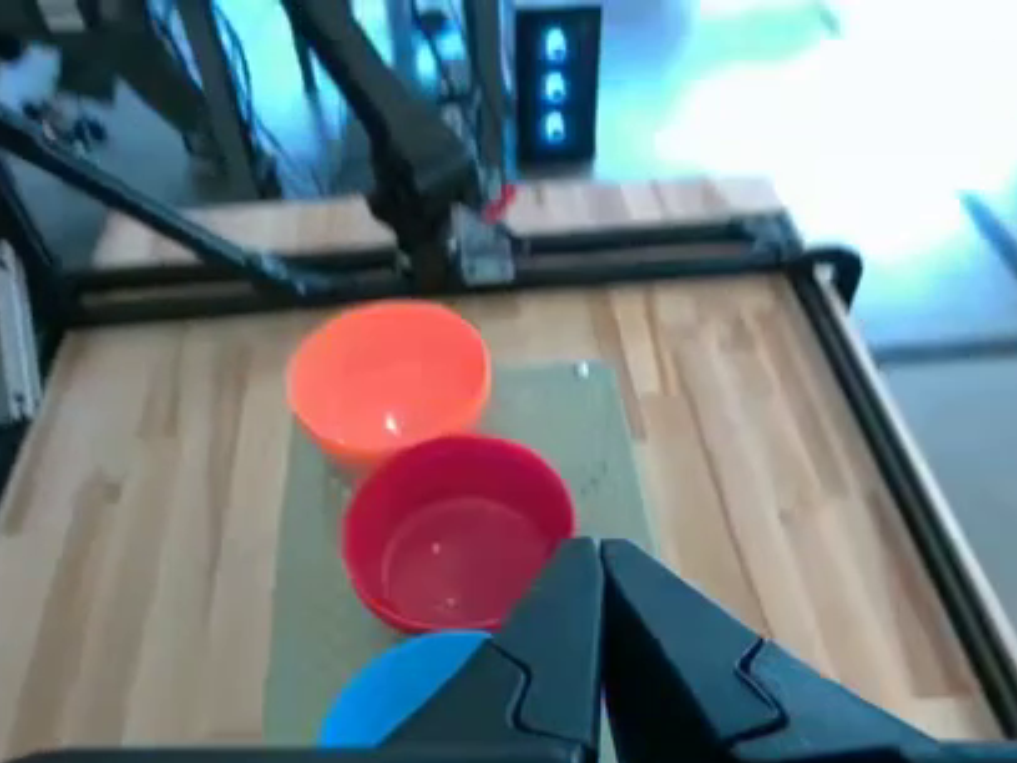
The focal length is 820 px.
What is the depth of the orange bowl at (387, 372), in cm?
48.8
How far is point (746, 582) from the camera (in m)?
0.610
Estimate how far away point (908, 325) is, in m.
2.072
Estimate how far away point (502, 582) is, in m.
0.448
